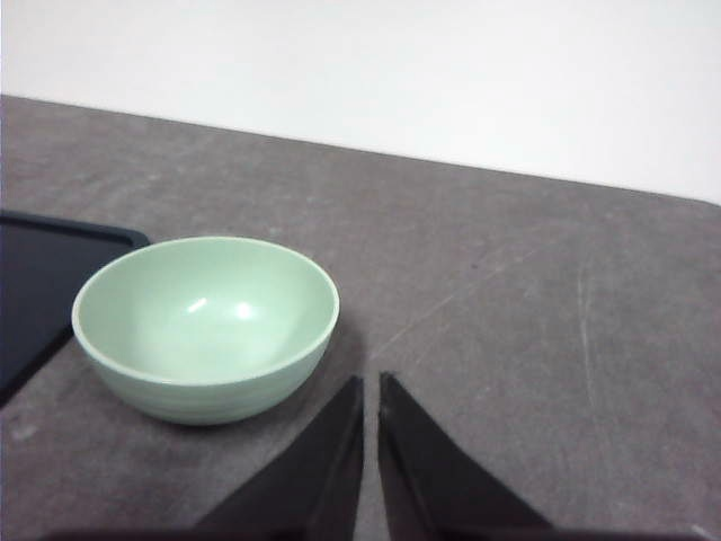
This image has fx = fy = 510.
[request] quick q: the point at (169, 25) farther from cam than the point at (186, 444)? Reply YES or NO.
[reply] YES
[request] How far is it from the bowl at pixel (206, 325) over to the point at (169, 25) in centimetres? Roughly is fine.
[reply] 49 cm
[request] Is the separation between the point at (704, 254) and the camera under 37 cm? Reply YES or NO.
[reply] NO
[request] Please identify which of the bowl at pixel (206, 325) and the point at (629, 77) is nearest the camera.
[reply] the bowl at pixel (206, 325)
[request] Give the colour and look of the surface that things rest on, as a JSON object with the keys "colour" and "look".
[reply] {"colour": "dark grey-brown", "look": "mottled, with faint pale lines"}
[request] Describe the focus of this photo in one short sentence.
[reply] The photo is slightly soft, with the dark gripper fingers at the bottom edge looking blurred.
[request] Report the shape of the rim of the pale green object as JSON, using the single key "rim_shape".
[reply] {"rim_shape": "round"}
